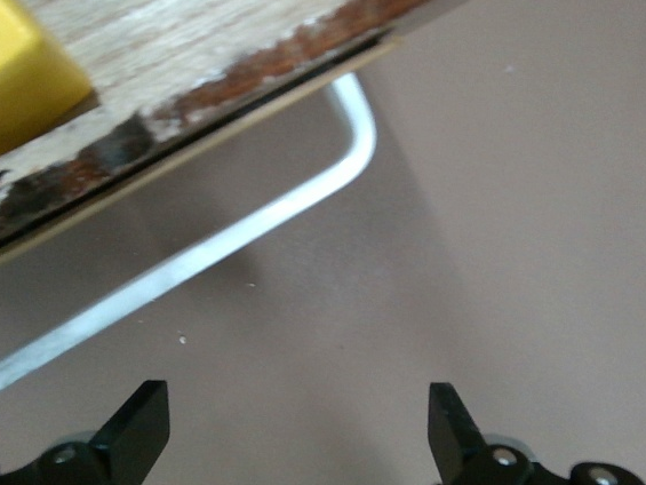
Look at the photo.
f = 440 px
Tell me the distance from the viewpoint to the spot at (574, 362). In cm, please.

The depth of the spot at (574, 362) is 35.1 cm.

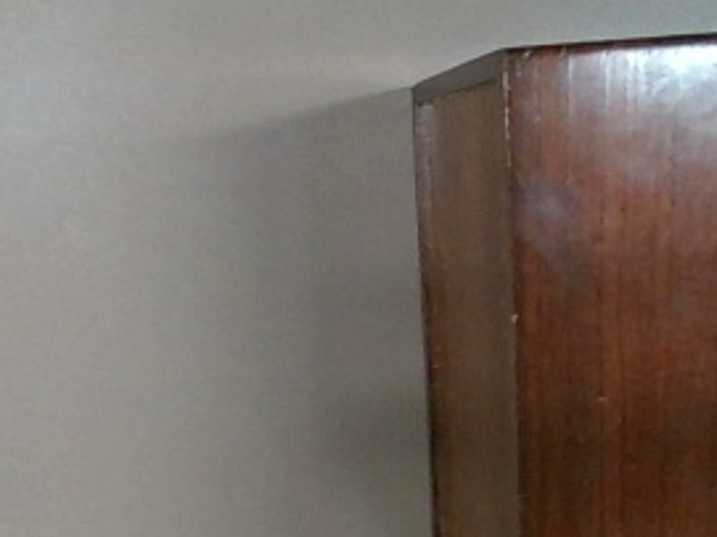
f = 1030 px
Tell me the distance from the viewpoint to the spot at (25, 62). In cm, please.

The depth of the spot at (25, 62) is 61.6 cm.

